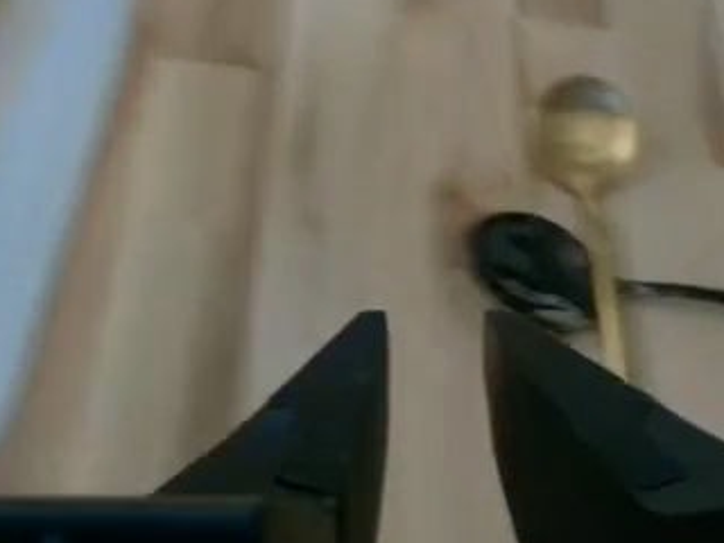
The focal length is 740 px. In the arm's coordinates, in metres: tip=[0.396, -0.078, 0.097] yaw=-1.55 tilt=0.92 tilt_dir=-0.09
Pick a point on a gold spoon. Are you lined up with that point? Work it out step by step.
Gold spoon: at (591, 179)
Spot straight below the gripper: (359, 495)
Offset right in the picture ≈ 0.081 m
Offset up in the picture ≈ 0.108 m
Picture right, in the arm's axes = (cos(yaw), sin(yaw)) = (cos(-1.55), sin(-1.55)) = (0.021, -1.000)
Picture up, in the arm's axes = (-sin(yaw), cos(yaw)) = (1.000, 0.021)
Move = offset right · picture right + offset up · picture up = 0.081 · (0.021, -1.000) + 0.108 · (1.000, 0.021) = (0.110, -0.079) m
New position = tip + move = (0.396, -0.078) + (0.110, -0.079) = (0.506, -0.157) m
Distance to move = √(0.110² + (-0.079)²) = 0.135 m
Lined up (within 0.02 m)? 0.135 ≥ 0.02, so no
